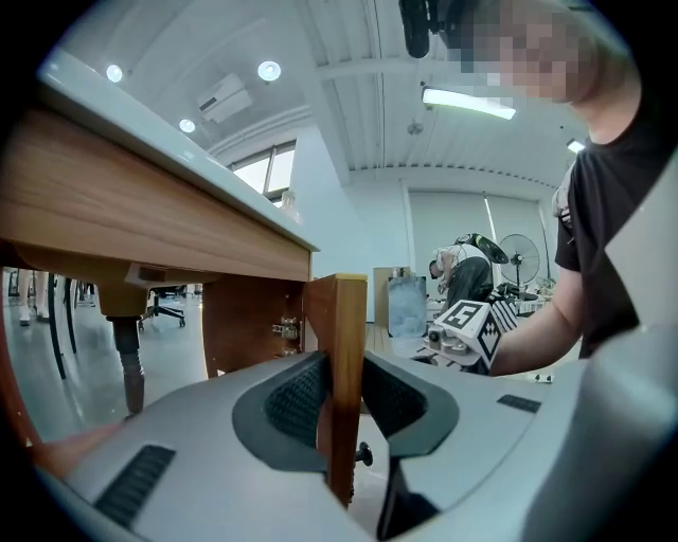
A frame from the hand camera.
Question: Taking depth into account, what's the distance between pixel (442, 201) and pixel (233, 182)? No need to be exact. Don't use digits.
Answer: Three hundred forty-nine centimetres

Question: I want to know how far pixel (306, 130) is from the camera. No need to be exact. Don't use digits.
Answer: Three hundred twenty-nine centimetres

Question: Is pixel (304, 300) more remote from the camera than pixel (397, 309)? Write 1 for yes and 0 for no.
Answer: 0

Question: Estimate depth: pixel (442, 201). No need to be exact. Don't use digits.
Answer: Two hundred sixty-four centimetres

